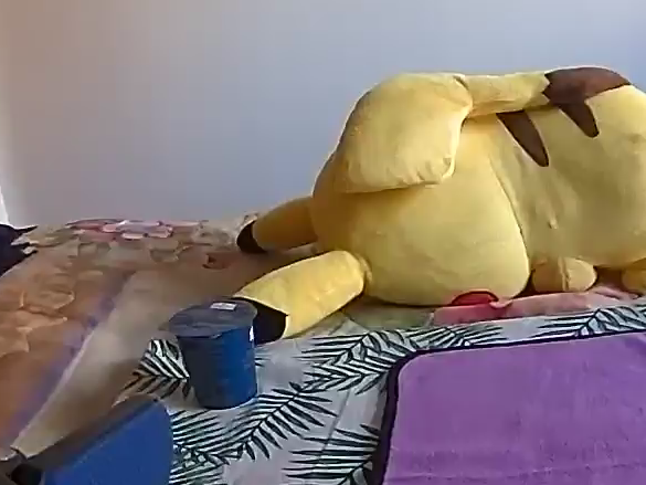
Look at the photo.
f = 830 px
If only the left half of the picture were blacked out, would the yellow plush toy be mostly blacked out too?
No
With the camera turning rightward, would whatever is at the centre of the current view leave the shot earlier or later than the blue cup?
Later
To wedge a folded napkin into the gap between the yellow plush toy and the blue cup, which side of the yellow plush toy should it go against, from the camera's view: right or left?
Left
